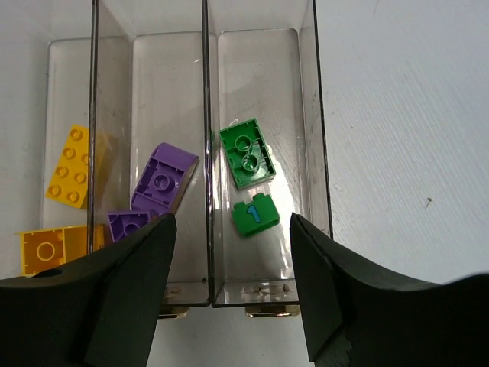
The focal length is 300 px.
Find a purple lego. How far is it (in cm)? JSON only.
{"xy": [170, 167], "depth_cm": 24.0}
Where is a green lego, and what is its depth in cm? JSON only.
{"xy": [243, 141], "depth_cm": 24.1}
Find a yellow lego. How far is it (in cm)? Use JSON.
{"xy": [46, 248], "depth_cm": 21.3}
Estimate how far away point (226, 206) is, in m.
0.25
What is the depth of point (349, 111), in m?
0.26
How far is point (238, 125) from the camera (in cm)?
23.8
